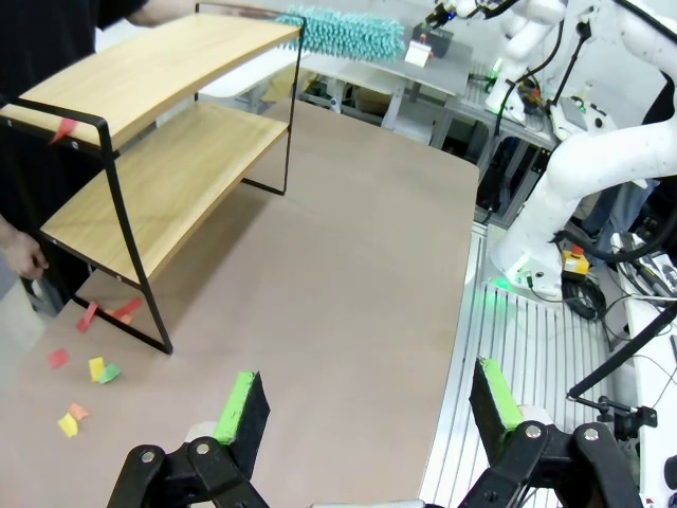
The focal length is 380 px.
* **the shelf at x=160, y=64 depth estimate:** 0.364 meters.
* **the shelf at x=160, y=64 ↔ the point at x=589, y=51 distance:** 3.430 meters.
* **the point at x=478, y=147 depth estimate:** 2.532 meters.
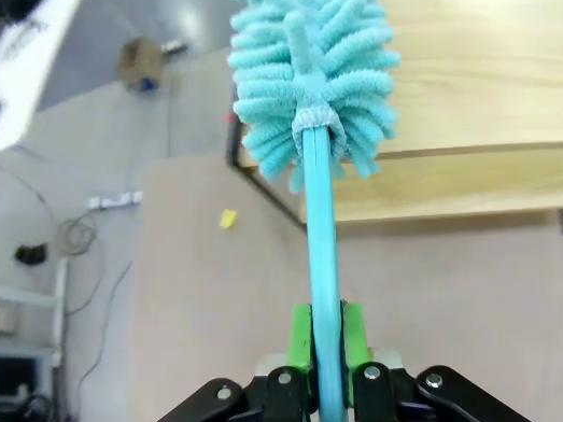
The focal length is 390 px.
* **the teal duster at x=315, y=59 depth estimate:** 0.127 meters.
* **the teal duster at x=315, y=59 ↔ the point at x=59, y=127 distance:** 2.813 meters.
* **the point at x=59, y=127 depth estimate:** 2.400 meters.
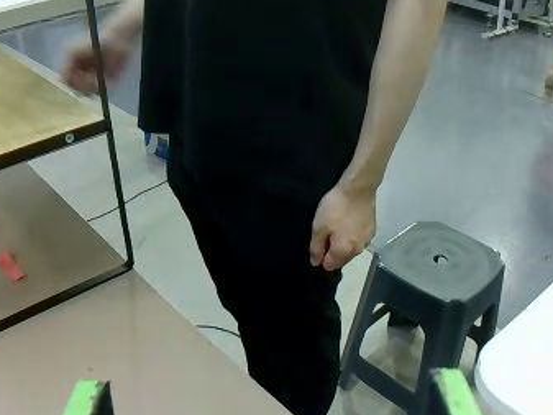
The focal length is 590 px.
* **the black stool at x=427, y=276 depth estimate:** 1.249 meters.
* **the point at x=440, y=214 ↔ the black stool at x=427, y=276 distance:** 1.053 meters.
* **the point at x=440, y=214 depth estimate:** 2.247 meters.
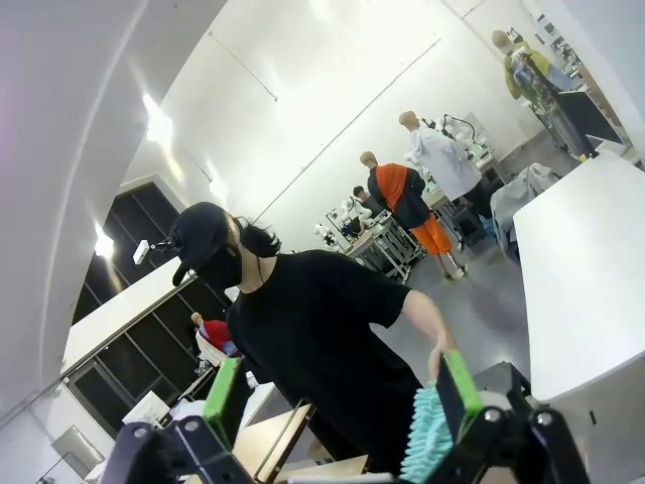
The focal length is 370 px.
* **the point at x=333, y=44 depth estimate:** 4.922 meters.
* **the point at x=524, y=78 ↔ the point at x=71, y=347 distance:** 6.996 meters.
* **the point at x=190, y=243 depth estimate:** 0.827 meters.
